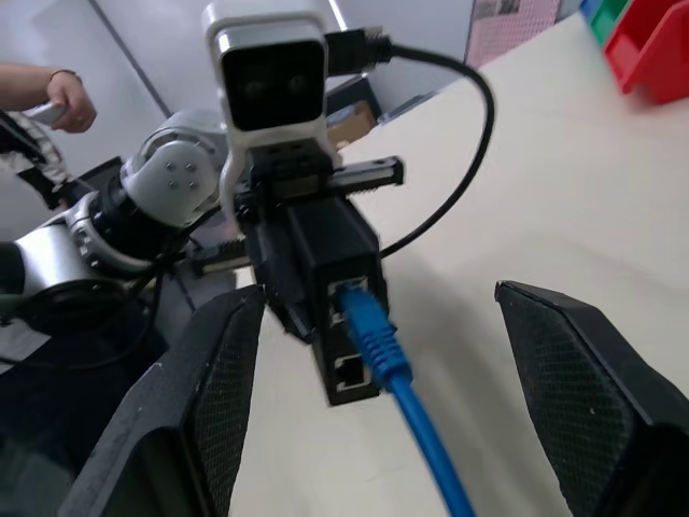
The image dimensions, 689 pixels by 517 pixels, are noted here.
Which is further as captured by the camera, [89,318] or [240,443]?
[89,318]

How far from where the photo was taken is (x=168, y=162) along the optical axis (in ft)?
0.790

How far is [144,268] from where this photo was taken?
29.2 cm

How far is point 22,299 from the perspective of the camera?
0.887ft

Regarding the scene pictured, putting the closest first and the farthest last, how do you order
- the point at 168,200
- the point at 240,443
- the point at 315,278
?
the point at 240,443
the point at 315,278
the point at 168,200

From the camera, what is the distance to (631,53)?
14.79 inches

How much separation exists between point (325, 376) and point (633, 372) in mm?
95

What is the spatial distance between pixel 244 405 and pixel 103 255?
0.237 meters

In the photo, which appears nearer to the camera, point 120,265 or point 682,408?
point 682,408

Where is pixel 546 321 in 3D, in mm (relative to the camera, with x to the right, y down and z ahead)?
(39, 12, 80)

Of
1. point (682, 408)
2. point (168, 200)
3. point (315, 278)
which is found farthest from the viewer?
point (168, 200)

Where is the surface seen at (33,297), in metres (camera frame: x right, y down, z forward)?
(-0.196, 0.025, 0.269)

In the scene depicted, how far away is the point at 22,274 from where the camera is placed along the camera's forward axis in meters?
0.269

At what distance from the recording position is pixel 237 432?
0.075m

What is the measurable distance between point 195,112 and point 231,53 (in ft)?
0.418

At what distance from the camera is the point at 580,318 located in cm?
7.5

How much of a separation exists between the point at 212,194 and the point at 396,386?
201mm

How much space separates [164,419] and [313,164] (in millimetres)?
132

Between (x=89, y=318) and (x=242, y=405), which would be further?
(x=89, y=318)

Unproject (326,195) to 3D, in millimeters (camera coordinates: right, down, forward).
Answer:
(-5, -26, 178)

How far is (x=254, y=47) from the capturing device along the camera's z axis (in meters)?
0.140

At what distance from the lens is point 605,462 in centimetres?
6.2

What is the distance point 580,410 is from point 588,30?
0.648 m
